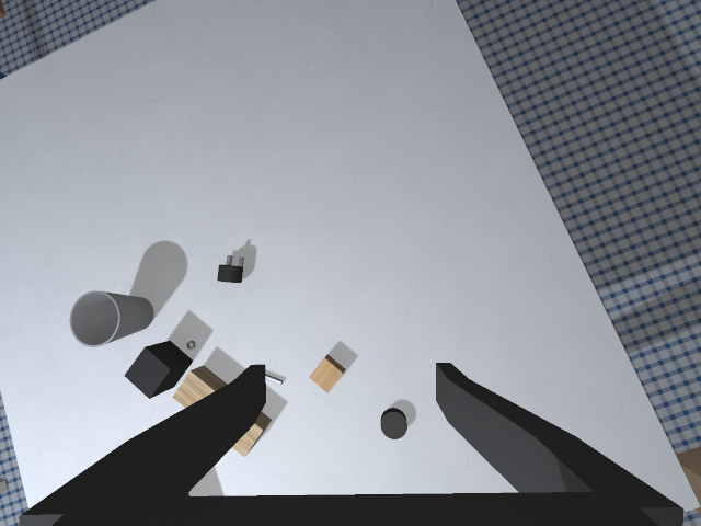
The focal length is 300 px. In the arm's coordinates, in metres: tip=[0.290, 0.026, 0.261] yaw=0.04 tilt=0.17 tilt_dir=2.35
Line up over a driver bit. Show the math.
Driver bit: at (274, 379)
Spot straight below the gripper: (374, 318)
Gap right in the picture ≈ -0.159 m
Gap up in the picture ≈ -0.096 m
Picture right, in the arm's axes = (cos(yaw), sin(yaw)) = (cos(0.04), sin(0.04)) = (0.999, 0.040)
Picture up, in the arm's axes = (-sin(yaw), cos(yaw)) = (-0.040, 0.999)
Move = gap right × picture right + gap up × picture up = -0.159 × (0.999, 0.040) + (-0.096) × (-0.040, 0.999) = (-0.155, -0.102) m
New position = tip + move = (0.290, 0.026) + (-0.155, -0.102) = (0.135, -0.076) m
Length of the move = √((-0.155)² + (-0.102)²) = 0.186 m
Lined up before moving (within 0.02 m)? 0.186 ≥ 0.02, so no
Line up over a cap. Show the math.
Cap: at (393, 423)
Spot straight below the gripper: (374, 318)
Gap right in the picture ≈ 0.027 m
Gap up in the picture ≈ -0.151 m
Picture right, in the arm's axes = (cos(yaw), sin(yaw)) = (cos(0.04), sin(0.04)) = (0.999, 0.040)
Picture up, in the arm's axes = (-sin(yaw), cos(yaw)) = (-0.040, 0.999)
Move = gap right × picture right + gap up × picture up = 0.027 × (0.999, 0.040) + (-0.151) × (-0.040, 0.999) = (0.033, -0.150) m
New position = tip + move = (0.290, 0.026) + (0.033, -0.150) = (0.323, -0.124) m
Length of the move = √(0.033² + (-0.150)²) = 0.154 m
Lined up before moving (within 0.02 m)? 0.154 ≥ 0.02, so no
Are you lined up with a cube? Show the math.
Cube: at (158, 368)
Spot straight below the gripper: (374, 318)
Gap right in the picture ≈ -0.322 m
Gap up in the picture ≈ -0.069 m
Picture right, in the arm's axes = (cos(yaw), sin(yaw)) = (cos(0.04), sin(0.04)) = (0.999, 0.040)
Picture up, in the arm's axes = (-sin(yaw), cos(yaw)) = (-0.040, 0.999)
Move = gap right × picture right + gap up × picture up = -0.322 × (0.999, 0.040) + (-0.069) × (-0.040, 0.999) = (-0.319, -0.082) m
New position = tip + move = (0.290, 0.026) + (-0.319, -0.082) = (-0.029, -0.056) m
Length of the move = √((-0.319)² + (-0.082)²) = 0.329 m
Lined up (within 0.02 m)? 0.329 ≥ 0.02, so no
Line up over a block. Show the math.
Block: at (328, 374)
Spot straight below the gripper: (374, 318)
Gap right in the picture ≈ -0.069 m
Gap up in the picture ≈ -0.080 m
Picture right, in the arm's axes = (cos(yaw), sin(yaw)) = (cos(0.04), sin(0.04)) = (0.999, 0.040)
Picture up, in the arm's axes = (-sin(yaw), cos(yaw)) = (-0.040, 0.999)
Move = gap right × picture right + gap up × picture up = -0.069 × (0.999, 0.040) + (-0.080) × (-0.040, 0.999) = (-0.066, -0.083) m
New position = tip + move = (0.290, 0.026) + (-0.066, -0.083) = (0.224, -0.057) m
Length of the move = √((-0.066)² + (-0.083)²) = 0.106 m
Lined up before moving (within 0.02 m)? 0.106 ≥ 0.02, so no
